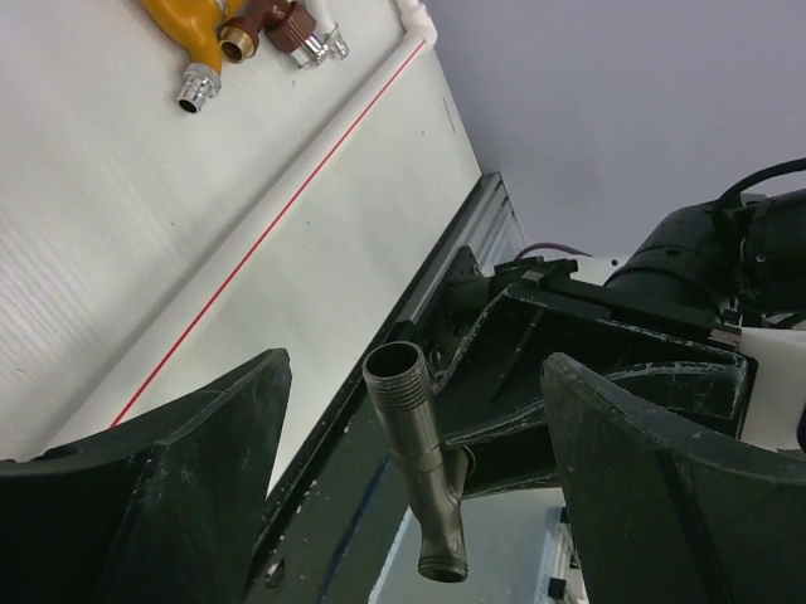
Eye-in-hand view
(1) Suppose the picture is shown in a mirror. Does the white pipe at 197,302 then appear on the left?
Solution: no
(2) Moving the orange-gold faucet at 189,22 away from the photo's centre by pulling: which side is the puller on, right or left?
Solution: left
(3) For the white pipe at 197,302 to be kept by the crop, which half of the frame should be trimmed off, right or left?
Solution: right
